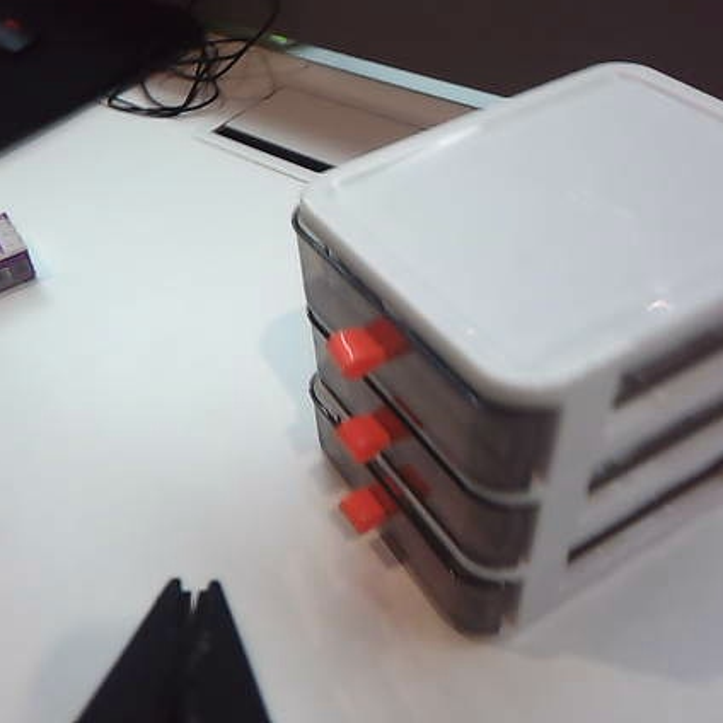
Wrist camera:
> Determine the left-right offset of the drawer located at x=473, y=602 from the fingertips.
[1] 3.4 inches right [2] 3.4 inches left
1
> Is the glossy white lid located at x=560, y=227 located on the left relative to the gripper in this image?
[1] Yes [2] No
2
> Going 5 inches along the direction the fingers point: short of the glossy white lid located at x=560, y=227 still?
[1] No [2] Yes
2
